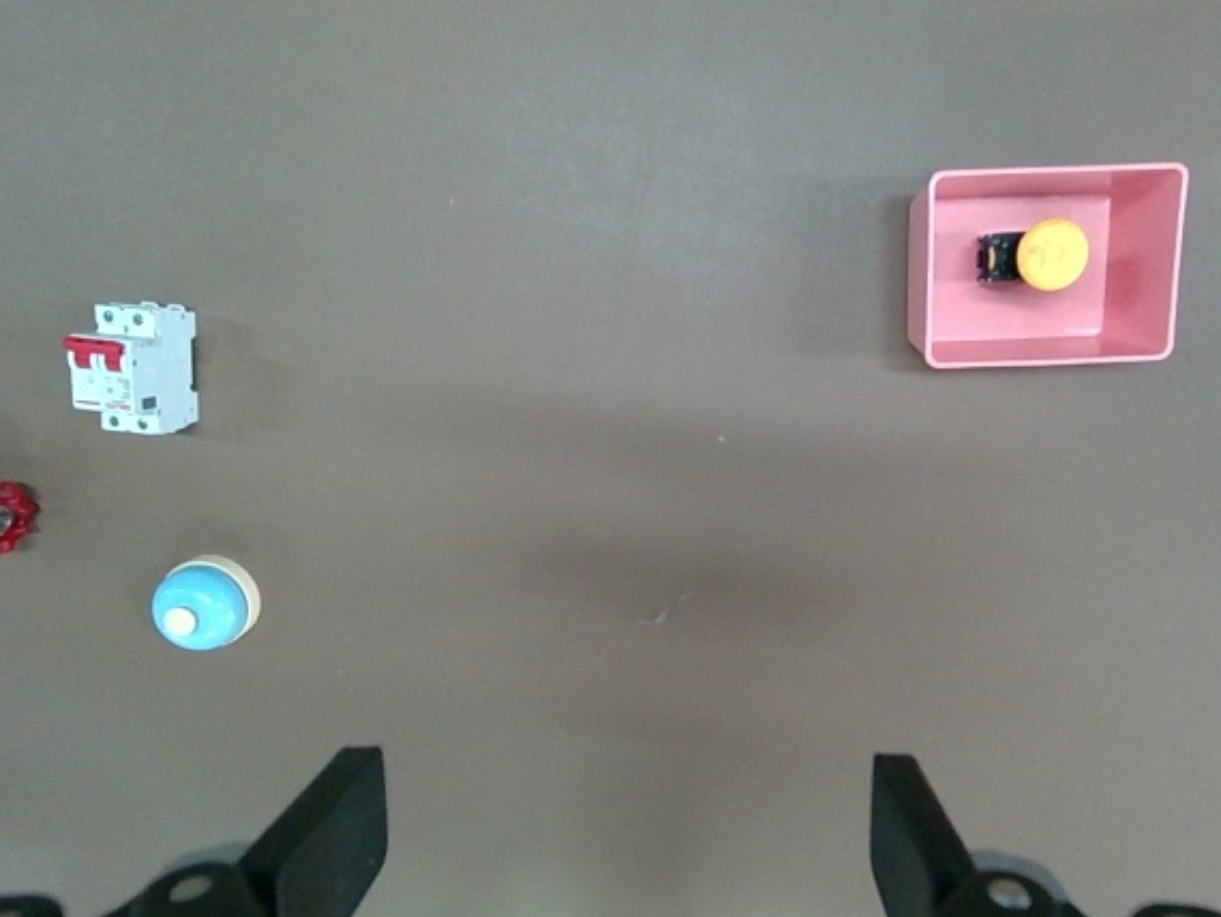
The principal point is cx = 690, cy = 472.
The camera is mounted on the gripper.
<question>Where would the yellow button be in the camera's coordinate system (x forward, y right, z down)? Give x, y, z in centimeters.</question>
<answer>(45.0, 19.9, -12.2)</answer>
